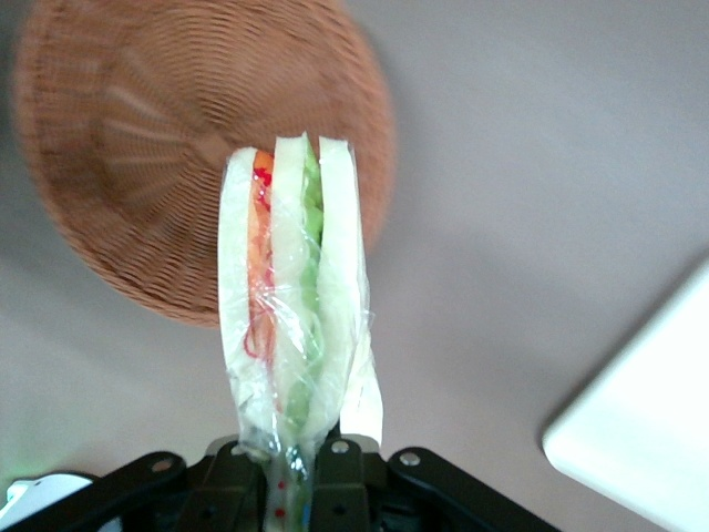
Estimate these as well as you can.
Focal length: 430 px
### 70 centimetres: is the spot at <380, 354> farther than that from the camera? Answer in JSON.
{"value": false}

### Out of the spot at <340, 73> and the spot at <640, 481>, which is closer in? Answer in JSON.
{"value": "spot at <340, 73>"}

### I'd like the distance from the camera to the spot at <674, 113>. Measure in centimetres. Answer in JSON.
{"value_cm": 32.1}

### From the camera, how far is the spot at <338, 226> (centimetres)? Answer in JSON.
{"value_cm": 12.6}

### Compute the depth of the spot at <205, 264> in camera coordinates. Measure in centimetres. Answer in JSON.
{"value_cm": 39.0}

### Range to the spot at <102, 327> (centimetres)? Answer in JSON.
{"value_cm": 45.3}

